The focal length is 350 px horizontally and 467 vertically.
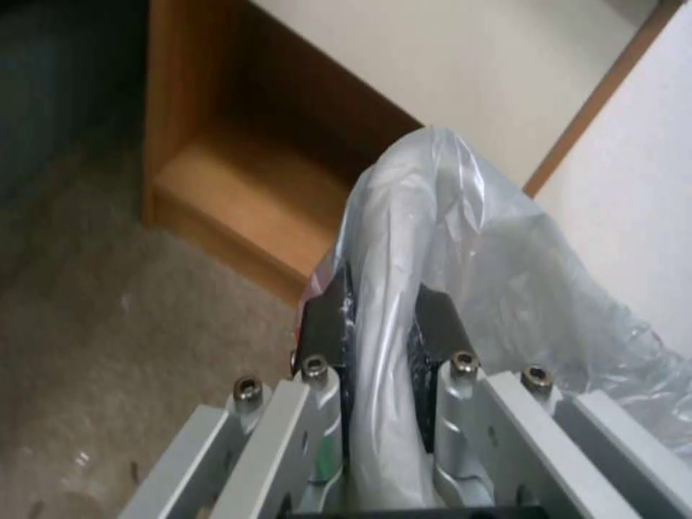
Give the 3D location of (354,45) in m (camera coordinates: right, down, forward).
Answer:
(0.007, -0.149, 0.313)

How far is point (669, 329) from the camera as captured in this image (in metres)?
0.827

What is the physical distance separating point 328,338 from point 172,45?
0.362 meters

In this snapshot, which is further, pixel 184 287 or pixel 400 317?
pixel 184 287

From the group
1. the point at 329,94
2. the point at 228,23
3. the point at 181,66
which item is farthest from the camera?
the point at 329,94

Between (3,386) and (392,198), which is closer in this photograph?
(392,198)

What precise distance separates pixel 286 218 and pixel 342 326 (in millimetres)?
409

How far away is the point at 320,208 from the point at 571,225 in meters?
0.545

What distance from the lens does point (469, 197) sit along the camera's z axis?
15.4 cm

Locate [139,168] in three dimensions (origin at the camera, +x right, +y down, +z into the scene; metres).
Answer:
(-0.297, -0.105, 0.496)

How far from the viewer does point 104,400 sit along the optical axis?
34.8cm

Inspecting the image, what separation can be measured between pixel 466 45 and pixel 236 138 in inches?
14.36

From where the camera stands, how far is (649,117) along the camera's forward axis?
23.52 inches

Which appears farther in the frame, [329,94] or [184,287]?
[329,94]

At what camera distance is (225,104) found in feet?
1.850

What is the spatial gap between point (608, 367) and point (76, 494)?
0.404m

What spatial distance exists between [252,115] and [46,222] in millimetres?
304

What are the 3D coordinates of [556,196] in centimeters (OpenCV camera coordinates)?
(42.6, -10.6, 70.3)

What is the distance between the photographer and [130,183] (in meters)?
0.480

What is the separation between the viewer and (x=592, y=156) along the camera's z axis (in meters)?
0.650

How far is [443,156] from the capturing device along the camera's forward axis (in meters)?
0.153

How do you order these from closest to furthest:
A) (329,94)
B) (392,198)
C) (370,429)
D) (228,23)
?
(370,429)
(392,198)
(228,23)
(329,94)

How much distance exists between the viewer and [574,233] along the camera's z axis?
0.736 meters
